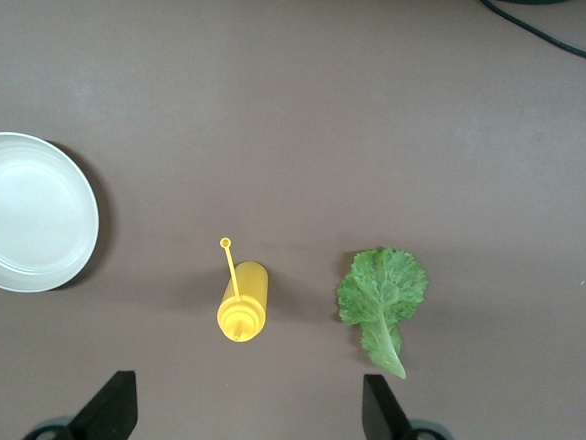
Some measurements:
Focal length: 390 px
From the camera's view, the hand is located, with respect to the yellow squeeze bottle, on the right.
Moving the yellow squeeze bottle over to the green lettuce leaf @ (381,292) requires a horizontal shift in the frame to the right.
